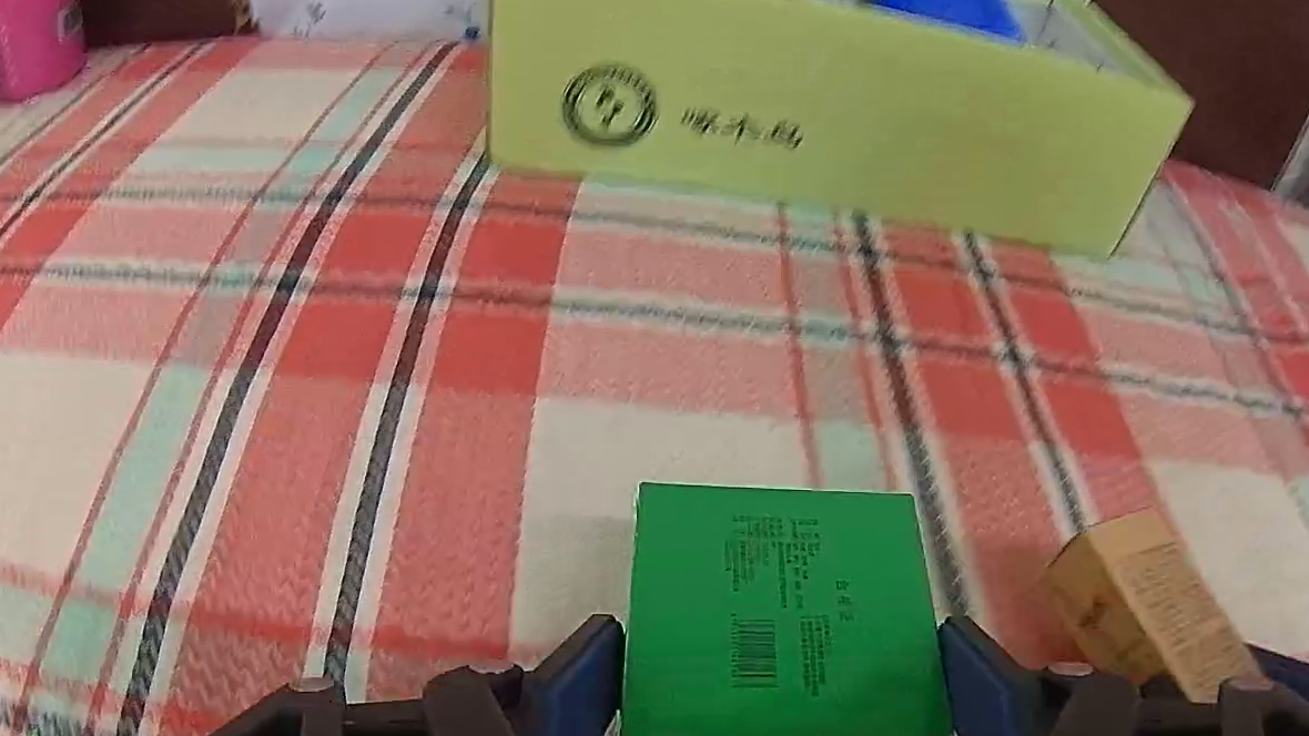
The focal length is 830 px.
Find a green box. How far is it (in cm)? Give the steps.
Position in the image: (781, 635)
Opposite edges: (625, 631), (936, 644)
Apparent size = sqrt((936 - 625)^2 + (644 - 631)^2) = 311 px
Real size: about 5.3 cm
Depth = focal length * real size / apparent size = 830 * 5.3 / 311 = 14.1 cm
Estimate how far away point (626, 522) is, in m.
0.21
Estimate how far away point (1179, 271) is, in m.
0.37
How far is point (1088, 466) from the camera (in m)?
0.26
